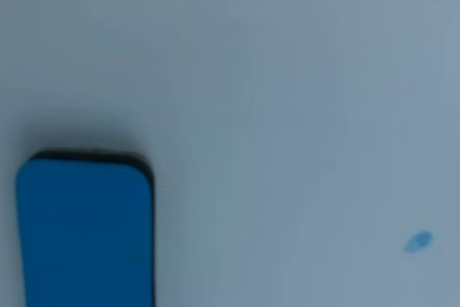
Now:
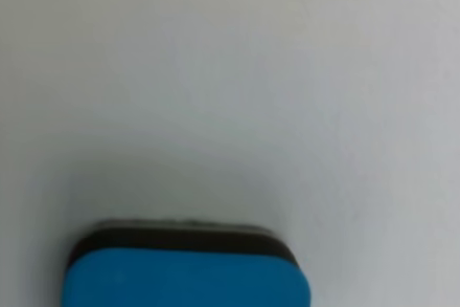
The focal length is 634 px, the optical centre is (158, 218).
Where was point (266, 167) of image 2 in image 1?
[131, 118]
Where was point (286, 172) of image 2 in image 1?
[143, 121]
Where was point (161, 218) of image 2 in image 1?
[79, 147]
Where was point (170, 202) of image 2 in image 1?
[83, 138]
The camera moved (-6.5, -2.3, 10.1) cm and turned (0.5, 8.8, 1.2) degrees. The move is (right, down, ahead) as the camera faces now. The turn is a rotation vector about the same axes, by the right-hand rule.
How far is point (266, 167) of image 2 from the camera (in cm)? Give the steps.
Same point in image 1: (131, 118)
Lens distortion: small
With the camera's turn undone = (131, 118) rotated by (-0.5, -8.8, -1.2) degrees = (30, 123)
Shift in x = 30 - 266 = -236 px
Pixels from centre = 30 - 158 = -128 px
Depth = (focal length · move right - pixels from centre · move ahead) / shift = (634 · (-6.5) - (-128) · 10.1) / (-236) = (-4121 - (-1292.8)) / (-236) = -2828.2 / (-236) = 12.0 cm
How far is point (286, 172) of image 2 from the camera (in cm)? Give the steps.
Same point in image 1: (143, 121)
Lens distortion: small
With the camera's turn undone = (143, 121) rotated by (-0.5, -8.8, -1.2) degrees = (43, 127)
Shift in x = 43 - 286 = -243 px
Pixels from centre = 43 - 158 = -115 px
Depth = (focal length · move right - pixels from centre · move ahead) / shift = (634 · (-6.5) - (-115) · 10.1) / (-243) = (-4121 - (-1161.5)) / (-243) = -2959.5 / (-243) = 12.2 cm
